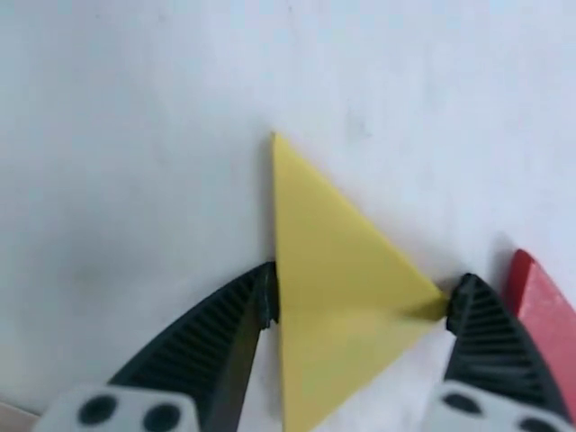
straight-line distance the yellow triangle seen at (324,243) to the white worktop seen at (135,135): 60 millimetres
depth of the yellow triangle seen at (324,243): 112 millimetres
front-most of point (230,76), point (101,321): point (230,76)
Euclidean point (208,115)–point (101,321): 76 millimetres
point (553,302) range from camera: 110 millimetres
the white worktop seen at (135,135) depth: 113 millimetres
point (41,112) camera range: 114 millimetres
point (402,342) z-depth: 120 millimetres
